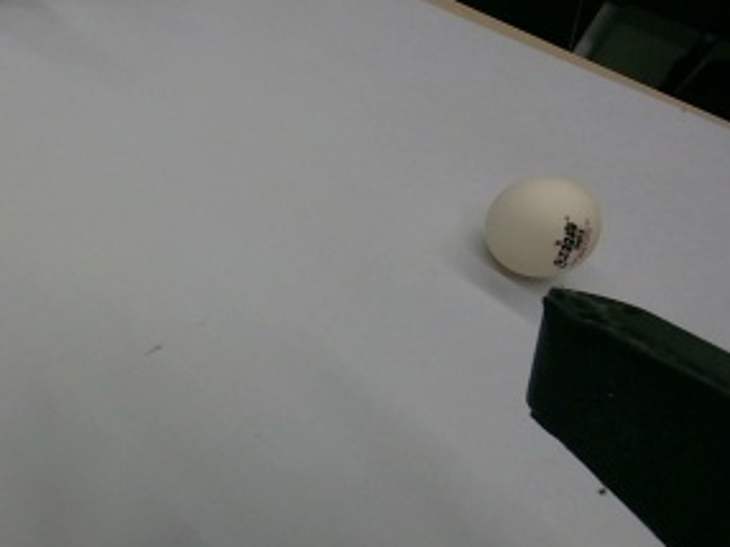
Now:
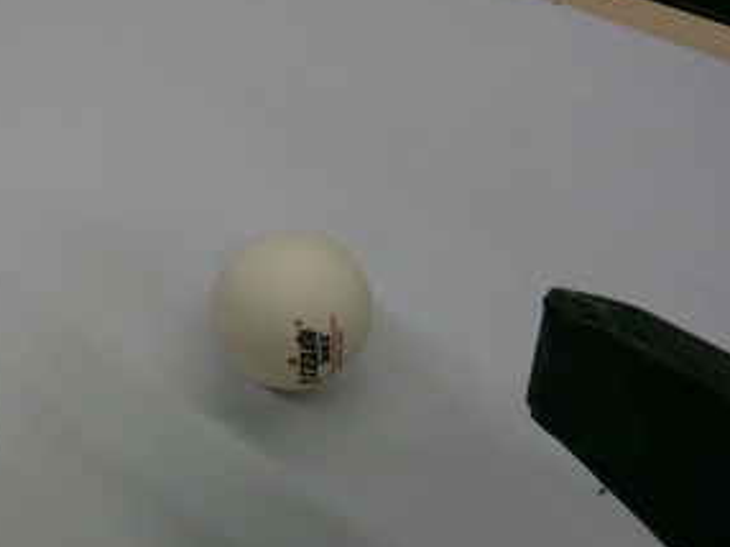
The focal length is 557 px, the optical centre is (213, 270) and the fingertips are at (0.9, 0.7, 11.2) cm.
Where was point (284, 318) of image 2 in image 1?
[555, 216]
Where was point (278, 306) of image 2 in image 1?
[549, 212]
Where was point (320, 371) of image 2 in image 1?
[570, 255]
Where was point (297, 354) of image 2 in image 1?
[562, 237]
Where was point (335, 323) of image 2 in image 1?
[588, 223]
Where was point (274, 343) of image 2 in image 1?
[545, 231]
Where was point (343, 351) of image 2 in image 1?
[587, 244]
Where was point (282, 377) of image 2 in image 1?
[537, 261]
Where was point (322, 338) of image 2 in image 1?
[579, 230]
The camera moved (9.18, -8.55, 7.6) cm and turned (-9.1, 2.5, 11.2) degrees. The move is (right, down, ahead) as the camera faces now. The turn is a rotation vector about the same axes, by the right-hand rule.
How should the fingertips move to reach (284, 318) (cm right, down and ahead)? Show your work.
In image 1: (555, 216)
Lens distortion: small
Without the rotation = (555, 216) rotated by (9.1, -2.5, -11.2) degrees = (509, 63)
Shift in y = 63 - 318 = -255 px
Pixels from centre = 63 - 270 = -207 px
Depth = (focal length * move down - pixels from centre * move ahead) / shift = (557 * (-8.55) - (-207) * 7.6) / (-255) = (-4762.35 - (-1573.2)) / (-255) = -3189.15 / (-255) = 12.5 cm
Right of the camera = (x - centre x) * depth / focal length = (284 - 213) * 12.5 / 557 = 1.6 cm
Down from the camera = (y - centre y) * depth / focal length = (318 - 270) * 12.5 / 557 = 1.1 cm
From the fingertips = (right, down, depth) - fingertips = (1.6, 1.1, 12.5) - (0.9, 0.7, 11.2) = (0.7, 0.4, 1.3) cm
Would closing now pinch that exact spot? maybe
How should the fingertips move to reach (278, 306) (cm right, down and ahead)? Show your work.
In image 1: (549, 212)
Lens distortion: small
Without the rotation = (549, 212) rotated by (9.1, -2.5, -11.2) degrees = (503, 60)
Shift in y = 60 - 306 = -246 px
Pixels from centre = 60 - 270 = -210 px
Depth = (focal length * move down - pixels from centre * move ahead) / shift = (557 * (-8.55) - (-210) * 7.6) / (-246) = (-4762.35 - (-1596)) / (-246) = -3166.35 / (-246) = 12.9 cm
Right of the camera = (x - centre x) * depth / focal length = (278 - 213) * 12.9 / 557 = 1.5 cm
Down from the camera = (y - centre y) * depth / focal length = (306 - 270) * 12.9 / 557 = 0.8 cm
From the fingertips = (right, down, depth) - fingertips = (1.5, 0.8, 12.9) - (0.9, 0.7, 11.2) = (0.6, 0.1, 1.7) cm
Would closing now pinch that exact spot? maybe
